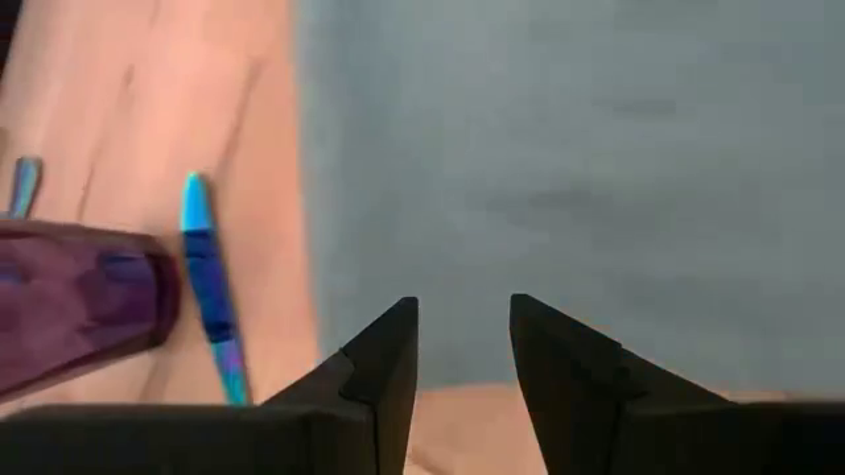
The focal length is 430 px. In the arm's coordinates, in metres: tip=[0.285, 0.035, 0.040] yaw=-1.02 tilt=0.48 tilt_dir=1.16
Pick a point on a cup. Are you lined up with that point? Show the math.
Cup: pixel (73, 297)
Going straight down, the gripper lands at: (493, 298)
Gap right in the picture: about -0.157 m
Gap up in the picture: about 0.000 m
Picture right, in the arm's axes = (cos(yaw), sin(yaw)) = (cos(-1.02), sin(-1.02)) = (0.523, -0.852)
Picture up, in the arm's axes = (-sin(yaw), cos(yaw)) = (0.852, 0.523)
Move = gap right * picture right + gap up * picture up = -0.157 * (0.523, -0.852) + 0.000 * (0.852, 0.523) = (-0.082, 0.134) m
Target = tip + move = (0.285, 0.035) + (-0.082, 0.134) = (0.203, 0.169) m
Length of the move = sqrt((-0.082)^2 + 0.134^2) = 0.157 m
Lined up (within 0.02 m)? 0.157 >= 0.02, so no
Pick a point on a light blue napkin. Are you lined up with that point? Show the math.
Light blue napkin: pixel (568, 172)
Going straight down, the gripper lands at: (493, 298)
Gap right in the picture: about 0.027 m
Gap up in the picture: about 0.044 m
Picture right, in the arm's axes = (cos(yaw), sin(yaw)) = (cos(-1.02), sin(-1.02)) = (0.523, -0.852)
Picture up, in the arm's axes = (-sin(yaw), cos(yaw)) = (0.852, 0.523)
Move = gap right * picture right + gap up * picture up = 0.027 * (0.523, -0.852) + 0.044 * (0.852, 0.523) = (0.052, 0.000) m
Target = tip + move = (0.285, 0.035) + (0.052, 0.000) = (0.337, 0.035) m
Length of the move = sqrt(0.052^2 + 0.000^2) = 0.052 m
Lined up (within 0.02 m)? 0.052 >= 0.02, so no
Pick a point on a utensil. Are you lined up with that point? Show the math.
Utensil: pixel (209, 290)
Going straight down, the gripper lands at: (493, 298)
Gap right in the picture: about -0.134 m
Gap up in the picture: about 0.000 m
Picture right, in the arm's axes = (cos(yaw), sin(yaw)) = (cos(-1.02), sin(-1.02)) = (0.523, -0.852)
Picture up, in the arm's axes = (-sin(yaw), cos(yaw)) = (0.852, 0.523)
Move = gap right * picture right + gap up * picture up = -0.134 * (0.523, -0.852) + 0.000 * (0.852, 0.523) = (-0.070, 0.114) m
Target = tip + move = (0.285, 0.035) + (-0.070, 0.114) = (0.215, 0.149) m
Length of the move = sqrt((-0.070)^2 + 0.114^2) = 0.134 m
Lined up (within 0.02 m)? 0.134 >= 0.02, so no
